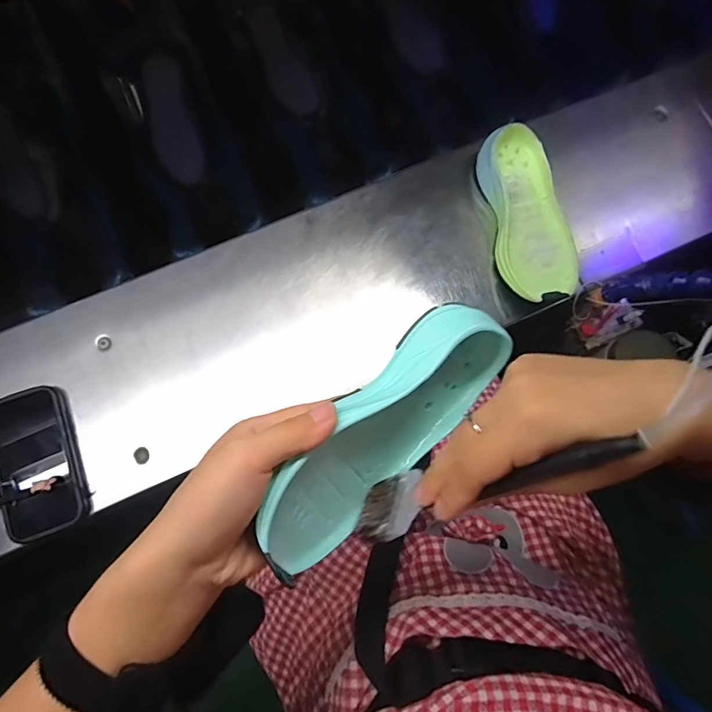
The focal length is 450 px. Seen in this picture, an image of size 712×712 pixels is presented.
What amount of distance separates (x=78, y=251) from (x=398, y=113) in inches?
20.69

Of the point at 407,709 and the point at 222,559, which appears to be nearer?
the point at 222,559

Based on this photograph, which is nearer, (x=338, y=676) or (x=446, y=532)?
(x=338, y=676)

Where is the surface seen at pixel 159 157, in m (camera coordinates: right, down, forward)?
(-0.268, -0.271, 0.622)

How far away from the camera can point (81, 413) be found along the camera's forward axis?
511mm

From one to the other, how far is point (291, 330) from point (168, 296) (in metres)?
0.15

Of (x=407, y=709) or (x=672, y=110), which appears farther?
(x=672, y=110)

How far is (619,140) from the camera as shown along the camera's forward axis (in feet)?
2.00

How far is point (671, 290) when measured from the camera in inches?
17.99

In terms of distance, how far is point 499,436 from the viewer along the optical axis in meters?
0.20

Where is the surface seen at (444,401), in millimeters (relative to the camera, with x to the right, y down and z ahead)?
(59, 30, 302)

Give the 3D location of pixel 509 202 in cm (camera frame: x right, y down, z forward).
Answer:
(18.4, -18.4, 54.5)

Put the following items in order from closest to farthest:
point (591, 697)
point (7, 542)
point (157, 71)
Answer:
point (591, 697) < point (7, 542) < point (157, 71)

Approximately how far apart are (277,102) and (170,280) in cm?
30.6

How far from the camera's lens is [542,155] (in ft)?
1.81

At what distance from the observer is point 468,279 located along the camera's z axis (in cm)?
55.4

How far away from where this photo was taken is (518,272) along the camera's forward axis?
53.2 cm

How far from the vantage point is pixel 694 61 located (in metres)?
0.66

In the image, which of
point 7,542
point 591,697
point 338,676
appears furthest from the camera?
point 7,542

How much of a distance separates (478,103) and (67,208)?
0.61 m

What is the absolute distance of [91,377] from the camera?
20.40 inches

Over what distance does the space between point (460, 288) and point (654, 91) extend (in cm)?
42.4

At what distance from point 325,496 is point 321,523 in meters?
0.02
